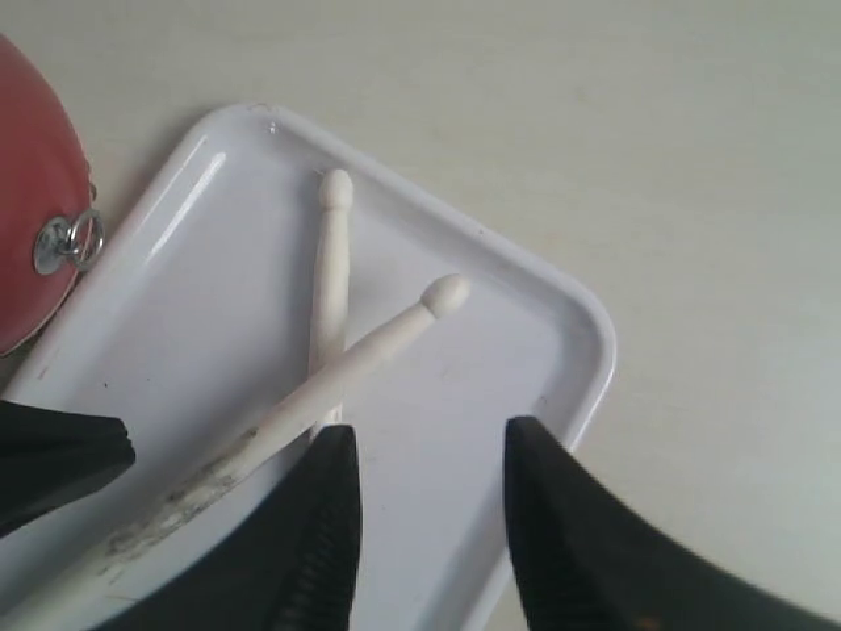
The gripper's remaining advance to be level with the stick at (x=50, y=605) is 0.086 metres.
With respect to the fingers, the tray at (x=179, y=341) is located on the left.
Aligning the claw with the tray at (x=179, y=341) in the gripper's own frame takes 0.096 metres to the left and 0.039 metres down.
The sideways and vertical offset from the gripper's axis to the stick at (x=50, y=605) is 0.137 metres to the left and 0.123 metres down.
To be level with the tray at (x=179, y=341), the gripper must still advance 0.137 metres.
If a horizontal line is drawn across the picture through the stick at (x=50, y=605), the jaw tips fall above it.
